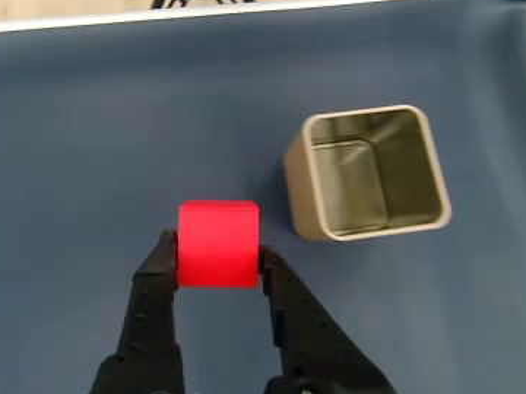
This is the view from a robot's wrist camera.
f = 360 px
(1) Tell me how wide the red cube is. Roughly is fine. Use a full sentence.
Solution: The real-world width of the red cube is close to 3 centimeters.
(2) Please identify which of the container and the red cube is nearest the camera. Use a full sentence.
Solution: In the depth comparison of the container and the red cube, the closer one is the red cube.
(3) Distance, the red cube @ (x=216, y=244) to the container @ (x=368, y=172)? Roughly is fine. Use a full sentence.
Solution: A string stretched from the red cube to the container would measure 19 centimeters.
